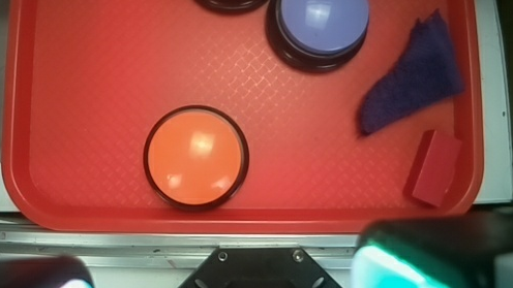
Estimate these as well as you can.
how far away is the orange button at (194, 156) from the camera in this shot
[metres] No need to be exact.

0.26 metres.

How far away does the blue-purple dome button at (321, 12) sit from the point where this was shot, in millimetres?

268 millimetres.

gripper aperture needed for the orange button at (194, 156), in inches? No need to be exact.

3 inches.

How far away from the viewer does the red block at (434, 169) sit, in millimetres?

284 millimetres.

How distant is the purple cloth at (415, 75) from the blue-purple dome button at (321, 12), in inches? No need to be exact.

4 inches.

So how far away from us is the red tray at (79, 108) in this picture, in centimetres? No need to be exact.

29 centimetres.

